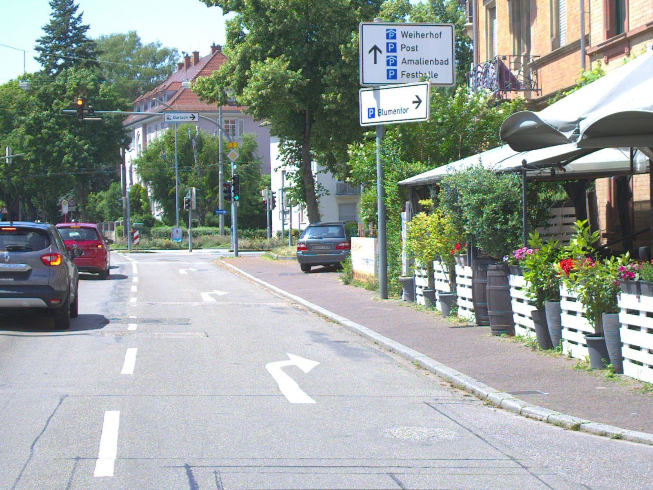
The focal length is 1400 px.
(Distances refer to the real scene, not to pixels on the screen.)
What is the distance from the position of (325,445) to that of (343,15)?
41489mm

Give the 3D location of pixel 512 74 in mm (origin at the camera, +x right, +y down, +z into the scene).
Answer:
(3995, -3627, 29975)

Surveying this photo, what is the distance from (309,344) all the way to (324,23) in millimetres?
33750

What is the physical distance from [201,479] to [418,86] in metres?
18.7

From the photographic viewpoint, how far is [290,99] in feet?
162

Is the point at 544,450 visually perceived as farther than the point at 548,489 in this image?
Yes

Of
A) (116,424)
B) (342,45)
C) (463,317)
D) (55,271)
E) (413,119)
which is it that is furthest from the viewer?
(342,45)

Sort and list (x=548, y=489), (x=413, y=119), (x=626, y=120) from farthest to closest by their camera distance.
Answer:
(x=413, y=119) → (x=626, y=120) → (x=548, y=489)

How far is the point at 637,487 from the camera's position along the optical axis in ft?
28.0

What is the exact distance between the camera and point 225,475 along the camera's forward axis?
8.46 m

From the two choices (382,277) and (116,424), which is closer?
(116,424)

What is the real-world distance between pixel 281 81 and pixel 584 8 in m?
22.6

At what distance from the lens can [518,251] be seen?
18.0 metres

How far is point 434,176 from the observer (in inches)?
977

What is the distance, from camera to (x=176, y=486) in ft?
26.8

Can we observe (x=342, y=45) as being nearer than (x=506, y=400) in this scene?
No

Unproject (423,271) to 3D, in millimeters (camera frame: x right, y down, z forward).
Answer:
(1644, 451, 23629)

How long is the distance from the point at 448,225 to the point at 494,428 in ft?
35.8

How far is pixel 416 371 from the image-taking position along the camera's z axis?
15.2 meters

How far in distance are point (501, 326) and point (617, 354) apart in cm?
549

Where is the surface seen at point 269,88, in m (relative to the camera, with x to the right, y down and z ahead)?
(-2.00, -5.47, 49.30)

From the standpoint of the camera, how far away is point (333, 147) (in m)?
55.1

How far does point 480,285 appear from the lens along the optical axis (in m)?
20.8
